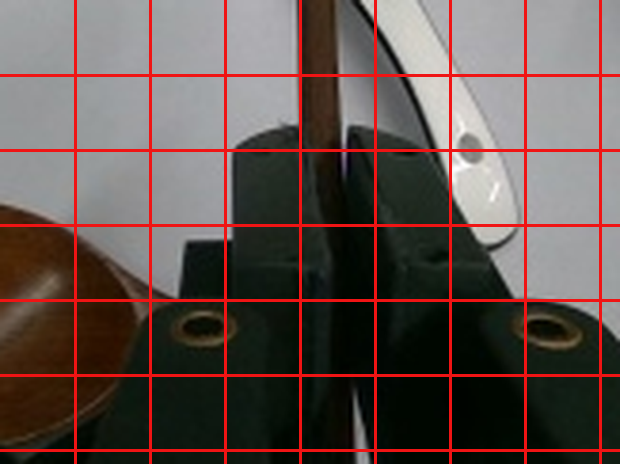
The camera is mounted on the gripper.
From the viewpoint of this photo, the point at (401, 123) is 19 centimeters away.
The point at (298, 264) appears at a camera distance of 7 centimeters.
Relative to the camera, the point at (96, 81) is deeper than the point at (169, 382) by 10 centimeters.
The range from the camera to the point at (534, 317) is 7 centimeters.
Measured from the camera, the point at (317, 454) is 8 centimeters away.
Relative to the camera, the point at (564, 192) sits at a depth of 19 centimeters.
